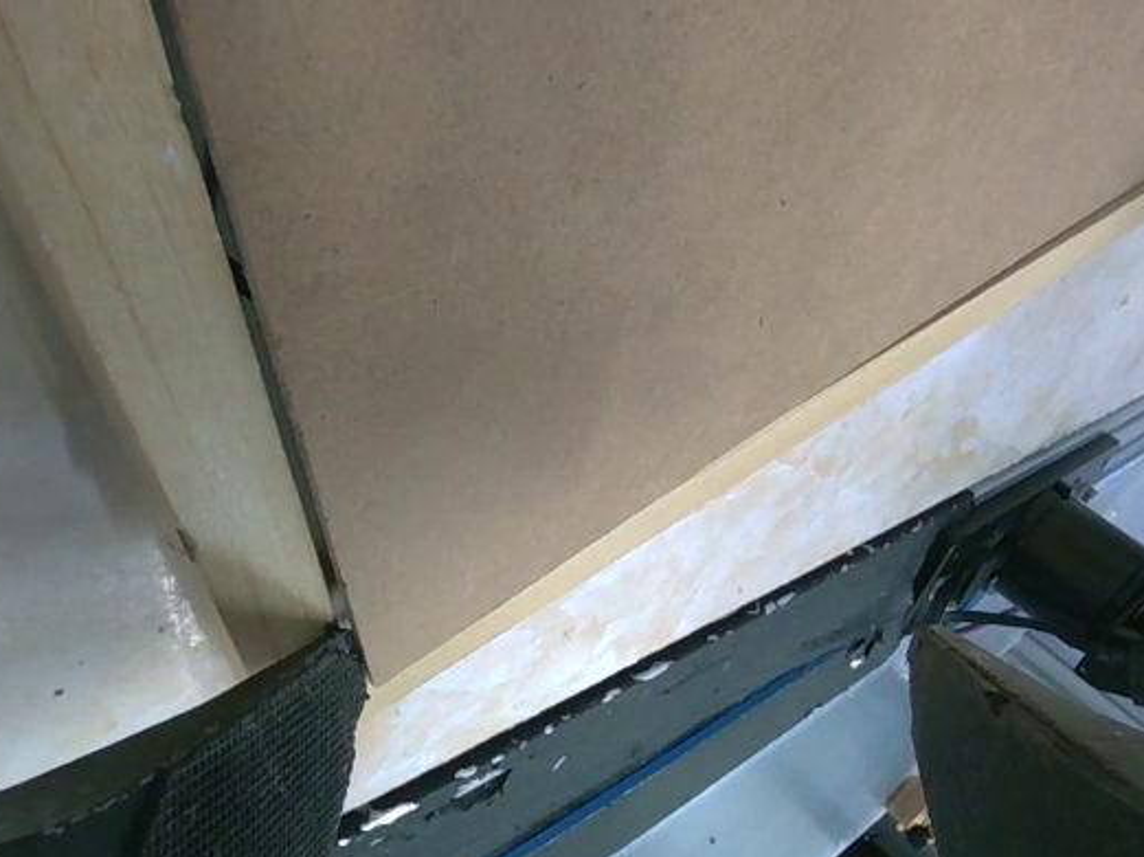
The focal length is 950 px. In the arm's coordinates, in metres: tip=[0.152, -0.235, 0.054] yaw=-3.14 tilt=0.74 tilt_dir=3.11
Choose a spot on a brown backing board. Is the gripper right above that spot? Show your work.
Brown backing board: at (607, 214)
Going straight down, the gripper lands at: (490, 516)
Offset right in the image ≈ 0.026 m
Offset up in the image ≈ 0.049 m
Image right, in the arm's axes = (cos(yaw), sin(yaw)) = (cos(-3.14), sin(-3.14)) = (-1.000, -0.002)
Image up, in the arm's axes = (-sin(yaw), cos(yaw)) = (0.002, -1.000)
Move = offset right * image right + offset up * image up = 0.026 * (-1.000, -0.002) + 0.049 * (0.002, -1.000) = (-0.026, -0.049) m
Goal = tip + move = (0.152, -0.235) + (-0.026, -0.049) = (0.126, -0.284) m
Distance to move = sqrt((-0.026)^2 + (-0.049)^2) = 0.055 m
Lined up (within 0.02 m)? 0.055 >= 0.02, so no
